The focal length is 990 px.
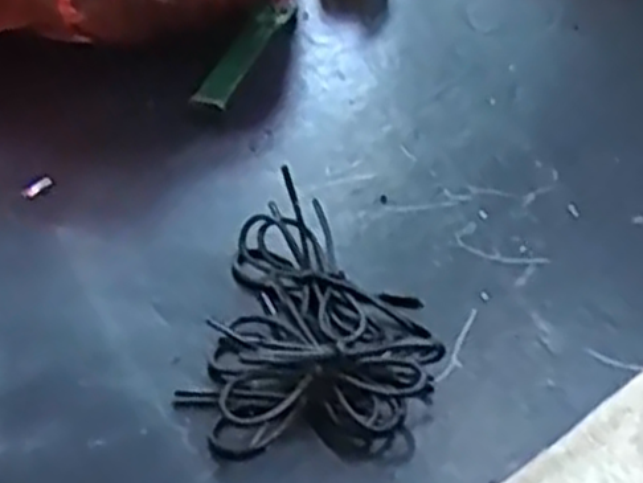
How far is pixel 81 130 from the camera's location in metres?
0.470

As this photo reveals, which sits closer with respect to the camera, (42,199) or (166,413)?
(166,413)

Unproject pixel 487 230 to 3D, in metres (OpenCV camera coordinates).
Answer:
(0.071, -0.004, 0.424)

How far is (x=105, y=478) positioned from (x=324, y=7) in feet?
1.029

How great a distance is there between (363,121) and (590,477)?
225 mm

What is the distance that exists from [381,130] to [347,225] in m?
0.073

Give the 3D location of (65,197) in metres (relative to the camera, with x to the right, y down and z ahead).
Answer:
(-0.115, -0.020, 0.447)

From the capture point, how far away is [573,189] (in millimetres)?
443

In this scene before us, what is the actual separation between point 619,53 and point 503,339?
0.203 m

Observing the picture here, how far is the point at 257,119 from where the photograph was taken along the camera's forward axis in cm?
48.3

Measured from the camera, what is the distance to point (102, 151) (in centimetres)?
46.4

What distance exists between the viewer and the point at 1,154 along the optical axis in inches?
18.27

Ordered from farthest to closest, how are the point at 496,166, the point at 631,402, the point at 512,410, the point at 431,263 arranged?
the point at 496,166 > the point at 431,263 > the point at 512,410 > the point at 631,402

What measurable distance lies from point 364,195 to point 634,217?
117mm

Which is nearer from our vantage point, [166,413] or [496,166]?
[166,413]

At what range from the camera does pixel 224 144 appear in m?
0.471

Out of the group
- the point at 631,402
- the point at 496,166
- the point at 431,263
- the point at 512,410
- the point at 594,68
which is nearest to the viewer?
the point at 631,402

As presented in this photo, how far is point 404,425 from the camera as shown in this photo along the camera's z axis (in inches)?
13.85

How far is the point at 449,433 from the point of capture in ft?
1.161

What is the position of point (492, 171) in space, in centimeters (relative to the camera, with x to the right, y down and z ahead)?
(7.8, -3.2, 45.2)

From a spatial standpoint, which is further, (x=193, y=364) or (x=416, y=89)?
(x=416, y=89)

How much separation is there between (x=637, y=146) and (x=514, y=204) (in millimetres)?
73

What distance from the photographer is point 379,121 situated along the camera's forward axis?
481 mm
